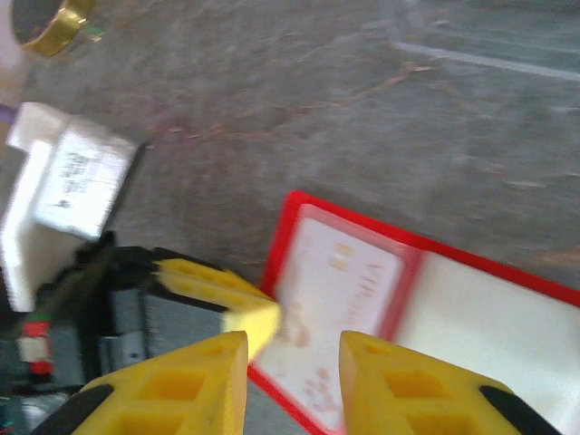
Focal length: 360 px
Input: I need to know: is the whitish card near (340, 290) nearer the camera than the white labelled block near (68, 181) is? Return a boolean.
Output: false
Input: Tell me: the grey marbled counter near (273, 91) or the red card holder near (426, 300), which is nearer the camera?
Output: red card holder
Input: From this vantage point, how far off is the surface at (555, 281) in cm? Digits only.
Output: 13.1
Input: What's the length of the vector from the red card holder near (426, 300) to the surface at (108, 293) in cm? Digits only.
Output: 13.2
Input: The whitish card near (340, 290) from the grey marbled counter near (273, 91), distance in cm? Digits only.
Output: 12.5
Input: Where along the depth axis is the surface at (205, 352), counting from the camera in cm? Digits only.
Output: 7.8
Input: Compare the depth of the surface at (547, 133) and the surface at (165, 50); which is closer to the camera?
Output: surface at (547, 133)
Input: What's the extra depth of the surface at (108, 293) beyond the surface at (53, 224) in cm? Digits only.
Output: 2.2
